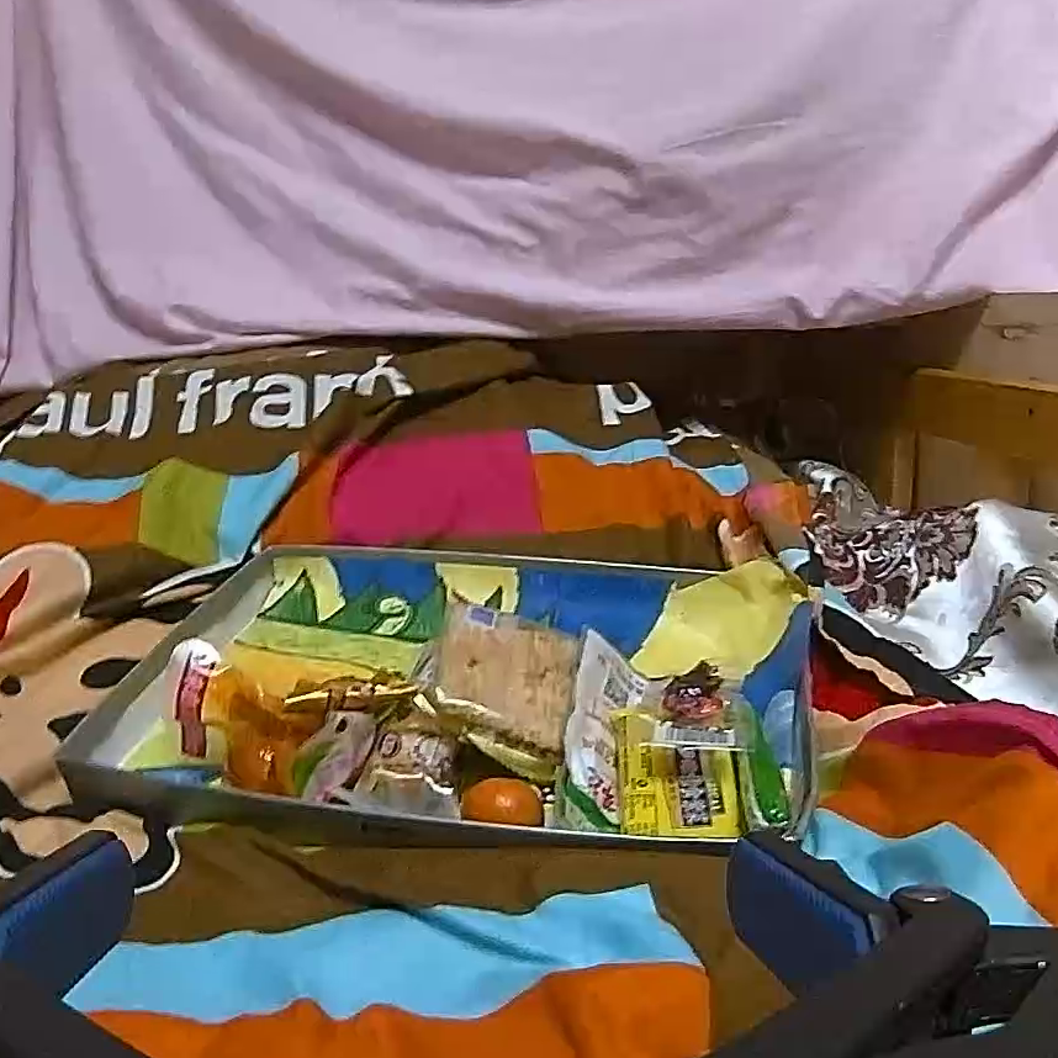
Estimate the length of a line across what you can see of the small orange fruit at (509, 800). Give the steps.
Real span ≈ 3.4 cm
Opposite edges: (460, 800), (544, 800)
Span in the image = 544 − 460 = 84 px
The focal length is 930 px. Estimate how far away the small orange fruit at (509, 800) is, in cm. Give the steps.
Depth = focal length × real span ÷ span in the image = 930 × 3.4 ÷ 84 = 37.6 cm
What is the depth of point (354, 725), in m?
0.415
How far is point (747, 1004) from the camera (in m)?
0.254
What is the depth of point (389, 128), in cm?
76.4
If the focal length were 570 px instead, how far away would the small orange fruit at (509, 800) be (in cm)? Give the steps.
Depth = focal length × real span ÷ span in the image = 570 × 3.4 ÷ 84 = 23.1 cm
